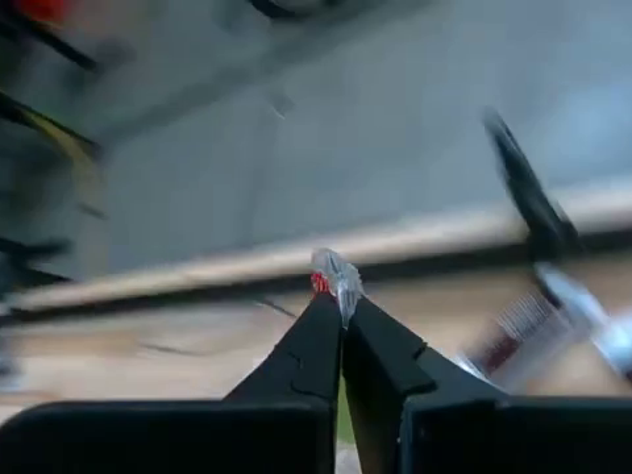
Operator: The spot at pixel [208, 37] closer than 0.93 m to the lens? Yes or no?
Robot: No
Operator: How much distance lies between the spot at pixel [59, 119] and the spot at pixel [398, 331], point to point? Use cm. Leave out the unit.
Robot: 334.3
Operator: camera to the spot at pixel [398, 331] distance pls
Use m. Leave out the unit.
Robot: 0.082
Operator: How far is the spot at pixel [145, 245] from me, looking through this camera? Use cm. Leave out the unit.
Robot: 186.1
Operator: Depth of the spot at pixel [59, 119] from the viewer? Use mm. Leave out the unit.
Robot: 2812
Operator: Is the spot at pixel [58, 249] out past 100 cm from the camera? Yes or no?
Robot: Yes
